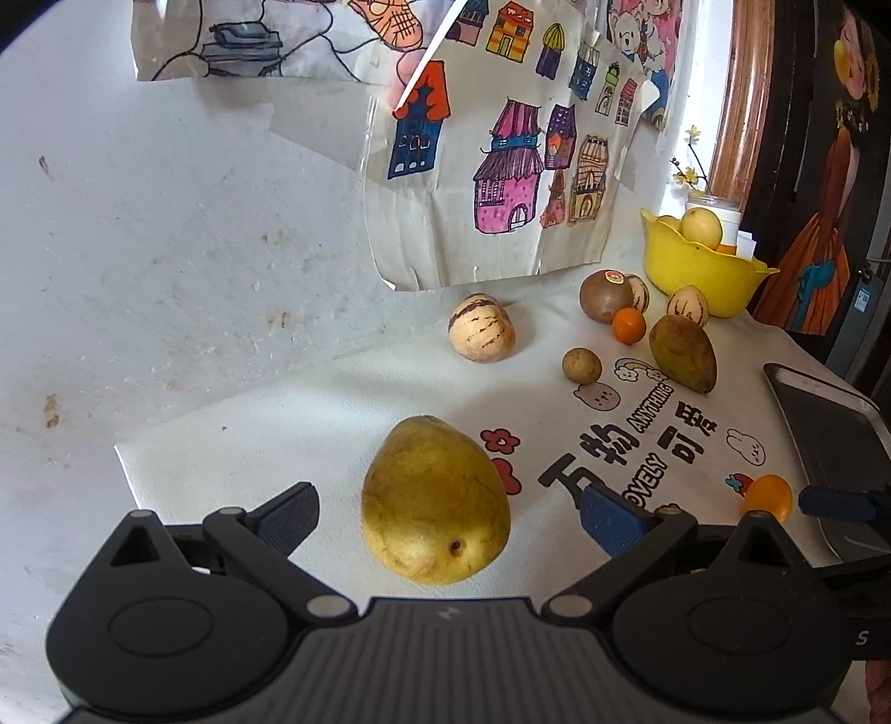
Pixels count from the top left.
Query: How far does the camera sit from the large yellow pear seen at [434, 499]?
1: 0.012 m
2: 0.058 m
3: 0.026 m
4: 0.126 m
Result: 4
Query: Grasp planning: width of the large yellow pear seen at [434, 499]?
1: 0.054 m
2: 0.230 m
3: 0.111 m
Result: 1
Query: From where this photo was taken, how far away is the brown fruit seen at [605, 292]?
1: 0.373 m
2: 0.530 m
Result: 1
